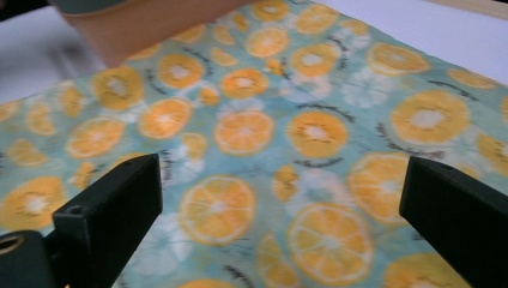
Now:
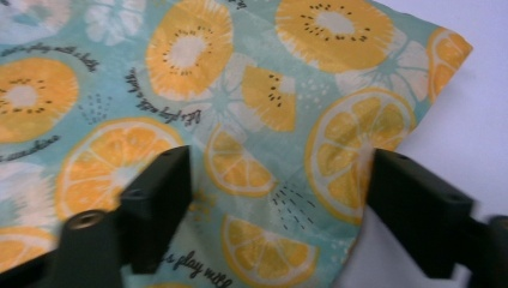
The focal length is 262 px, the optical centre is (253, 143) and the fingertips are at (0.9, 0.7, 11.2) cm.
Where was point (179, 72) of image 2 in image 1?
[420, 129]
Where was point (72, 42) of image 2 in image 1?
[335, 104]
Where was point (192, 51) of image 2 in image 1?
[431, 118]
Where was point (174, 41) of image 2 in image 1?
[415, 112]
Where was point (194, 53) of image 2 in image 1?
[434, 120]
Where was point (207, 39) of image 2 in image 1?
[445, 114]
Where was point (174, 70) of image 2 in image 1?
[415, 127]
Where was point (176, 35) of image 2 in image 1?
[417, 109]
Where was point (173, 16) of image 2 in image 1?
[414, 98]
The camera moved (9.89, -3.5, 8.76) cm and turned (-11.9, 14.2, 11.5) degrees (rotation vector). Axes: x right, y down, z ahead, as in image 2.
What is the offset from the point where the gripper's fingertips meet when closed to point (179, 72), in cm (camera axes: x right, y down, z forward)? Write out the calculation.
Same point in image 1: (420, 129)
Lens distortion: small
Without the rotation = (420, 129) rotated by (11.9, -14.2, -11.5) degrees = (334, 53)
Parallax in x = 334 - 179 = 155 px
Pixels from centre = 334 - 253 = 81 px
Depth = (focal length * move right - pixels from centre * move ahead) / parallax = (262 * 9.89 - 81 * 8.76) / 155 = (2591.18 - 709.56) / 155 = 1881.62 / 155 = 12.1 cm
Right of the camera = (x - centre x) * depth / focal length = (179 - 253) * 12.1 / 262 = -3.4 cm
Down from the camera = (y - centre y) * depth / focal length = (72 - 143) * 12.1 / 262 = -3.3 cm
Offset = (right, down, depth) - fingertips = (-3.4, -3.3, 12.1) - (0.9, 0.7, 11.2) = (-4.3, -4.0, 0.9) cm
If I closed now, would that point be between the fingertips? no
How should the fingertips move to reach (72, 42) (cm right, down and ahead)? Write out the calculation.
Same point in image 1: (335, 104)
Lens distortion: small
Without the rotation = (335, 104) rotated by (11.9, -14.2, -11.5) degrees = (255, 39)
Parallax in x = 255 - 72 = 183 px
Pixels from centre = 255 - 253 = 2 px
Depth = (focal length * move right - pixels from centre * move ahead) / parallax = (262 * 9.89 - 2 * 8.76) / 183 = (2591.18 - 17.52) / 183 = 2573.66 / 183 = 14.1 cm
Right of the camera ≈ -9.9 cm
Down from the camera ≈ -5.5 cm
Offset = (right, down, depth) - fingertips = (-9.9, -5.5, 14.1) - (0.9, 0.7, 11.2) = (-10.8, -6.2, 2.9) cm
If I closed now, would that point be between the fingertips? no
